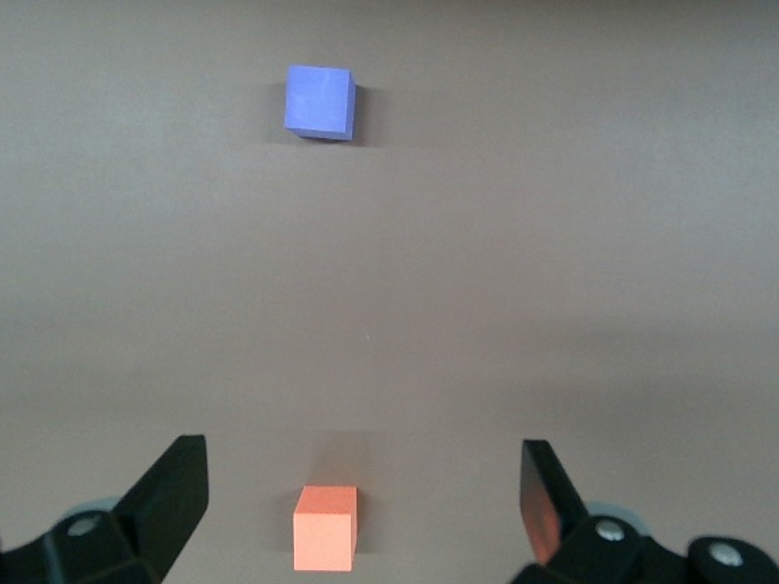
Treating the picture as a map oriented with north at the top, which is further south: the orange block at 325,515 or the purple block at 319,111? the orange block
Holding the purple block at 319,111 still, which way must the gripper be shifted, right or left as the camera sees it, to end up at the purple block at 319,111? left
